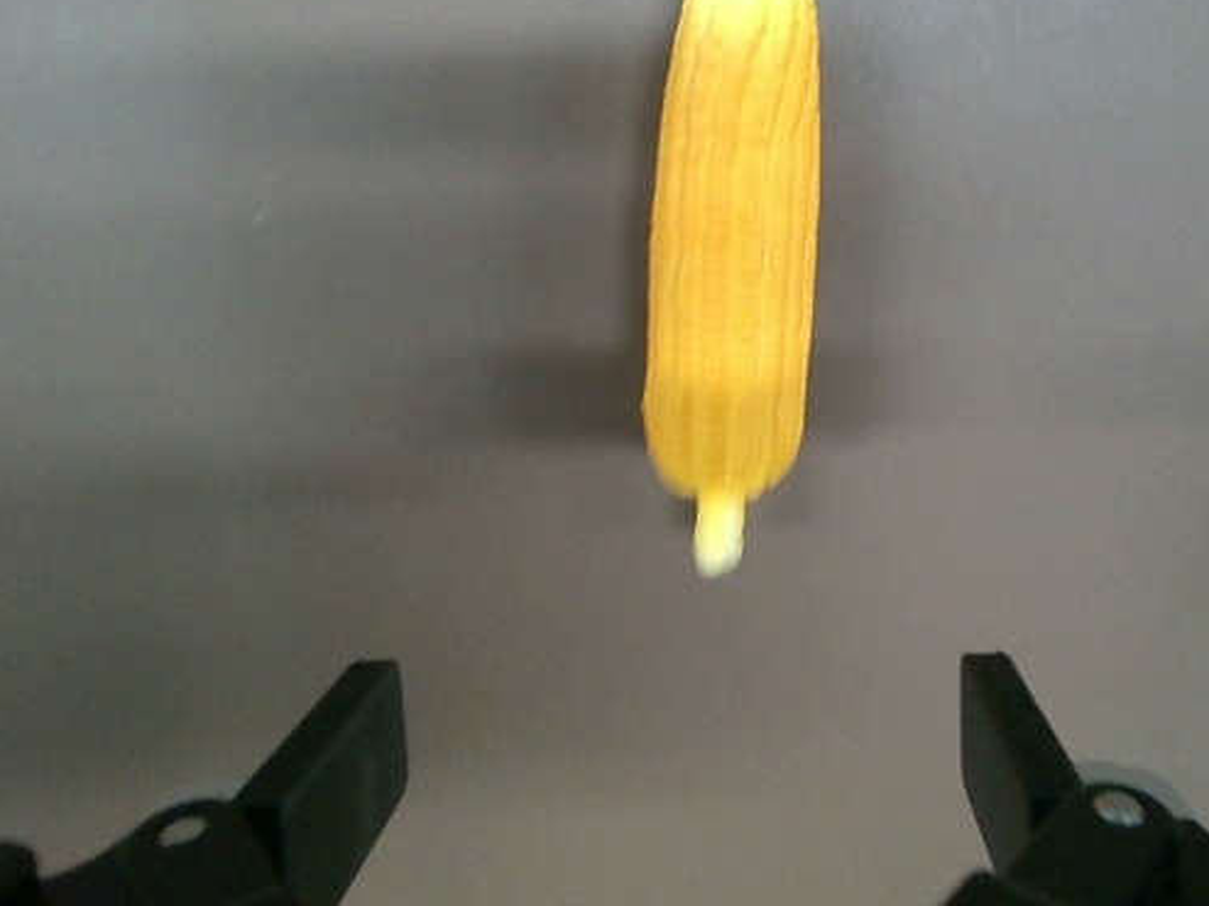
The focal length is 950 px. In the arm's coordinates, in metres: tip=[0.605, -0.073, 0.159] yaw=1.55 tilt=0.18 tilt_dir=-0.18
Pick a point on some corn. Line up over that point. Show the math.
Corn: pixel (732, 226)
Spot straight below the gripper: (716, 419)
Gap right in the picture ≈ 0.006 m
Gap up in the picture ≈ 0.055 m
Picture right, in the arm's axes = (cos(yaw), sin(yaw)) = (cos(1.55), sin(1.55)) = (0.021, 1.000)
Picture up, in the arm's axes = (-sin(yaw), cos(yaw)) = (-1.000, 0.021)
Move = gap right × picture right + gap up × picture up = 0.006 × (0.021, 1.000) + 0.055 × (-1.000, 0.021) = (-0.055, 0.007) m
New position = tip + move = (0.605, -0.073) + (-0.055, 0.007) = (0.550, -0.066) m
Length of the move = √((-0.055)² + 0.007²) = 0.055 m
Lined up before the move (within 0.02 m)? 0.055 ≥ 0.02, so no
